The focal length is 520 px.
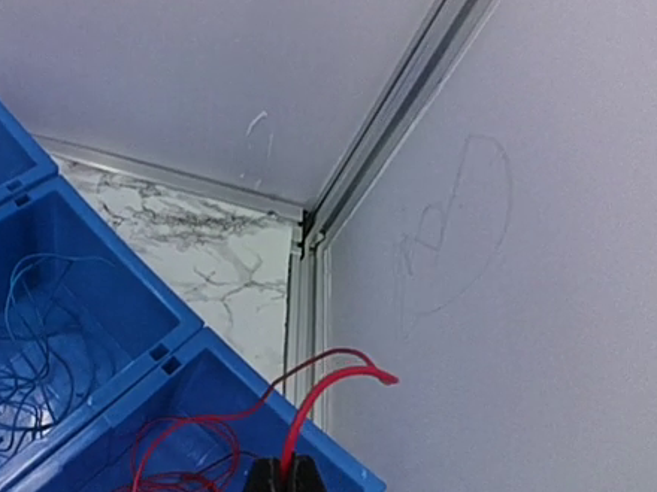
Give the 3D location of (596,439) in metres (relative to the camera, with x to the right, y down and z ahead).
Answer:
(0.119, 0.085, 0.197)

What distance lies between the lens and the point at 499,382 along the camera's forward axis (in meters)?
0.272

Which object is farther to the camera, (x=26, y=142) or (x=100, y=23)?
(x=100, y=23)

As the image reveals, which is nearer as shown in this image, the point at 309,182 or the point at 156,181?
the point at 156,181

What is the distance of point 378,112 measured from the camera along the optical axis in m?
0.472

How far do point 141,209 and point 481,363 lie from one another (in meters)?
0.344

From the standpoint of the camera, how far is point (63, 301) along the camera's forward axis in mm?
382

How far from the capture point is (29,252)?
0.337m

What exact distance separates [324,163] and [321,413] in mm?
253

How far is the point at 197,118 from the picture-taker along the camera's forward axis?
48.3 centimetres

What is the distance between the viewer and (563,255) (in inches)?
9.82

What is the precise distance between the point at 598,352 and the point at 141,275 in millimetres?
262

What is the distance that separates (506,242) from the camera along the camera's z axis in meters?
0.298

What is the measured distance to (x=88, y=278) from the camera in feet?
1.157

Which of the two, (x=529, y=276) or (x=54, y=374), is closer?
(x=529, y=276)

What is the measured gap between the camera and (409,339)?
376 mm

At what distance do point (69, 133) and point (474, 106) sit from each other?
1.315 ft

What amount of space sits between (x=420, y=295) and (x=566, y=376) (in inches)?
6.38

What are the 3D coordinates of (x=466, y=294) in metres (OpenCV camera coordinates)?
(0.089, 0.031, 0.324)

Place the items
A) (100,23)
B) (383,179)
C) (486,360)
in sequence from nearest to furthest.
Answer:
(486,360) < (100,23) < (383,179)

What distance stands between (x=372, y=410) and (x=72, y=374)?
23.6cm

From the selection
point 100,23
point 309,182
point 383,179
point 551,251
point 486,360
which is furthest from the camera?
point 309,182

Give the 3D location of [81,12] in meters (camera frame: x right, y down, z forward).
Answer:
(-0.213, -0.203, 0.381)
